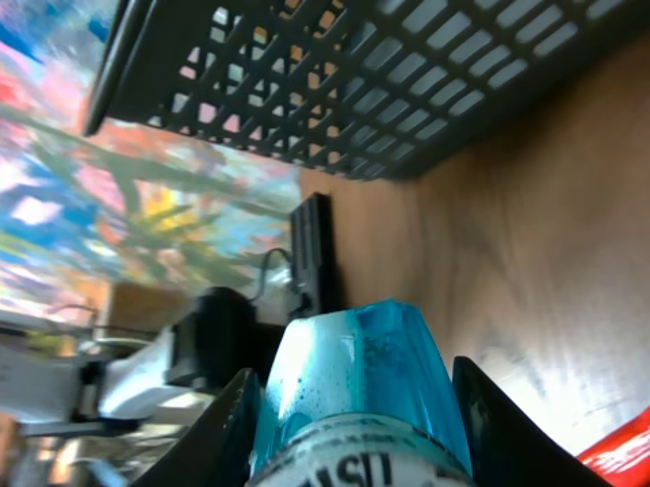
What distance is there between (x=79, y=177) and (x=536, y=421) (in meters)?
1.208

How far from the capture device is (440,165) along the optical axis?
40.5cm

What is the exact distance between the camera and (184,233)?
1407 mm

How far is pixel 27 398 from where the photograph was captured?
17.48 inches

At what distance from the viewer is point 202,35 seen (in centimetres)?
25.0

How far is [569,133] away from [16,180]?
128.2 cm

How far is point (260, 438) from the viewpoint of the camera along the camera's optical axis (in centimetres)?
8.3

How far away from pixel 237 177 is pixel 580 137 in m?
0.991

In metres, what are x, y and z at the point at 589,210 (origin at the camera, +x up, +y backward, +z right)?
(0.022, -0.282, 0.176)

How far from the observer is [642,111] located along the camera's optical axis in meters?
0.270

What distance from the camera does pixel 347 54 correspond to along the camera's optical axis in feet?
0.898

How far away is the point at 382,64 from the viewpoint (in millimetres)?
282

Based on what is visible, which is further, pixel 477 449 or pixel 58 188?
pixel 58 188

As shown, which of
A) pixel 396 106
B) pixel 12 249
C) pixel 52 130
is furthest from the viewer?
pixel 12 249

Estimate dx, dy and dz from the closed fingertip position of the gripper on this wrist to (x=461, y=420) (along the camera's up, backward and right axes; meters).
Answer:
(0.000, 0.010, 0.022)

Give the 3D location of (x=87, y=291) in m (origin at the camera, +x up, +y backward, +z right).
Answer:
(-0.183, -1.708, -0.899)

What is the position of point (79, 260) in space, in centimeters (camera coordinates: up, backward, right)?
(-5.7, -151.0, -82.2)

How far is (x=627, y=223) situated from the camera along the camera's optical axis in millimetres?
261

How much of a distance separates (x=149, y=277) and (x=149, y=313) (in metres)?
0.204

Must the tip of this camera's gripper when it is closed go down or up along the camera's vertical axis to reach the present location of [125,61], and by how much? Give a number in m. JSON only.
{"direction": "up", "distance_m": 0.137}

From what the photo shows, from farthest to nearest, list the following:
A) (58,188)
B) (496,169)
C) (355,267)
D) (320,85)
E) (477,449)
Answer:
(58,188), (355,267), (496,169), (320,85), (477,449)

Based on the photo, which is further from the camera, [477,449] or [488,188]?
[488,188]

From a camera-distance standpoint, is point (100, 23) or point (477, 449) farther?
point (100, 23)

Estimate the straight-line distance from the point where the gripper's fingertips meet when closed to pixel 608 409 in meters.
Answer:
0.228

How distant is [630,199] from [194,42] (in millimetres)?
279

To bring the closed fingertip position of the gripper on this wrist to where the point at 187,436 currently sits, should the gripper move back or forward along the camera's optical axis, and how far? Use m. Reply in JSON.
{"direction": "back", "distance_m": 0.026}

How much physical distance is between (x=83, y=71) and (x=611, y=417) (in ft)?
3.318
